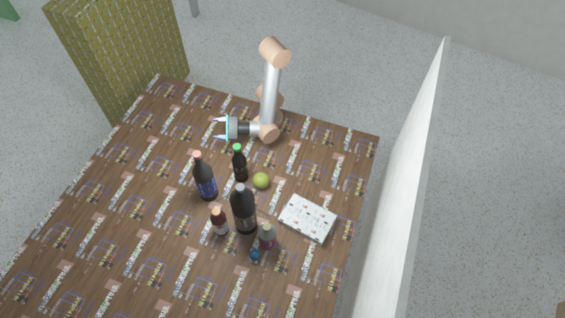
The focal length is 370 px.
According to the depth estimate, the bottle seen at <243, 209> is one hundred twenty-six centimetres from the camera.
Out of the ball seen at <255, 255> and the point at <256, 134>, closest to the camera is the ball seen at <255, 255>.
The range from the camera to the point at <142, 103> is one hundred eighty-two centimetres.
